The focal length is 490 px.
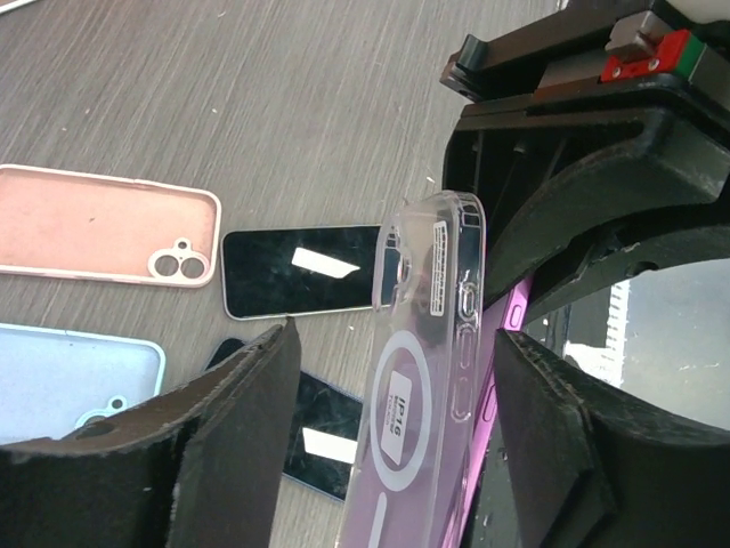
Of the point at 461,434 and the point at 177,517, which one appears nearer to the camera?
the point at 177,517

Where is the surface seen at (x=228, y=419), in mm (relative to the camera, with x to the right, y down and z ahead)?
(-23, 25, 88)

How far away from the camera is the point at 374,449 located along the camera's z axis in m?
0.17

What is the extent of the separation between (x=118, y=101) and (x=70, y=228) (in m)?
0.11

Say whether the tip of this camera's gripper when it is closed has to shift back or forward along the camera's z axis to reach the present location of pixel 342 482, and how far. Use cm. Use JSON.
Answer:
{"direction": "forward", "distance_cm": 21.3}

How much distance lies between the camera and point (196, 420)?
0.08 metres

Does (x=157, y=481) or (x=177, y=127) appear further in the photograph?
(x=177, y=127)

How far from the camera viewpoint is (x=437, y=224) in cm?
15.5

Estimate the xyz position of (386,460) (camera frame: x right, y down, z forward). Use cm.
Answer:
(0.7, 6.1, 16.0)

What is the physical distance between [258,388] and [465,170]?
10.9 centimetres

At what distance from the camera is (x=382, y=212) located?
435 mm

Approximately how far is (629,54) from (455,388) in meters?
0.10

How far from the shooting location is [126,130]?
0.40 m

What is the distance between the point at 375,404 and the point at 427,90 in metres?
0.39

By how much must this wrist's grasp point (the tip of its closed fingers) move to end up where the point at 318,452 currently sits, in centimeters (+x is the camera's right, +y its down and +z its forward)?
(-4.3, 11.2, 21.5)

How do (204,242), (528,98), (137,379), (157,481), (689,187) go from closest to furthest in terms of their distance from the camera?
1. (157,481)
2. (689,187)
3. (528,98)
4. (137,379)
5. (204,242)

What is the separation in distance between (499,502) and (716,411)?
0.27m

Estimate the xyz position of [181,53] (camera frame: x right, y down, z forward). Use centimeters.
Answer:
(-15.1, -18.4, 42.4)

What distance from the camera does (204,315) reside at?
0.38 meters

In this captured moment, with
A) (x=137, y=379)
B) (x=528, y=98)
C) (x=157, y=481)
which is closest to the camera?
(x=157, y=481)

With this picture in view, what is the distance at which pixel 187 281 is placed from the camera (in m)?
0.37

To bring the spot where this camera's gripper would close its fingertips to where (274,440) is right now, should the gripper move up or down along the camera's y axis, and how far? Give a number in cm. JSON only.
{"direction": "down", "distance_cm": 2.0}

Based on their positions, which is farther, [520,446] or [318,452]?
[318,452]

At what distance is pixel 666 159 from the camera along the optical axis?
3.53 inches

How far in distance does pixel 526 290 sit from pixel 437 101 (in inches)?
14.64

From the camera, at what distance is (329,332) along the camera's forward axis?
396mm

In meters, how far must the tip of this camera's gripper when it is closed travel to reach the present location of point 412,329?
0.01
